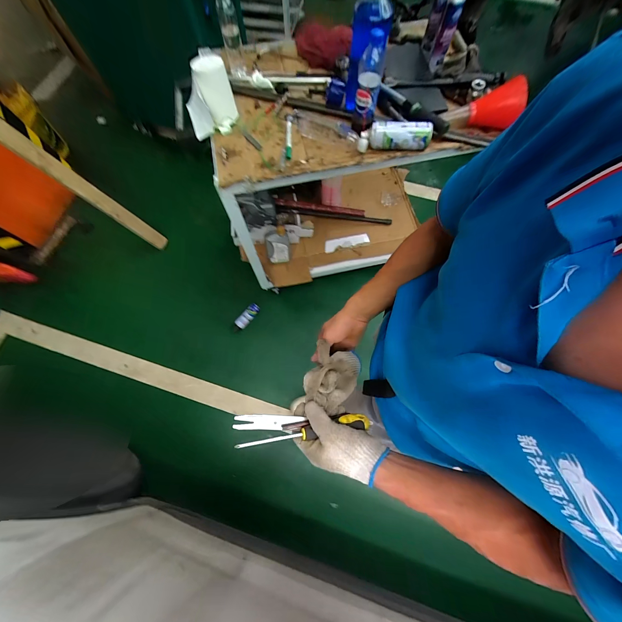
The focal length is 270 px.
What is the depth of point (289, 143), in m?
0.78
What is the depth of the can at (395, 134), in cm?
75.1
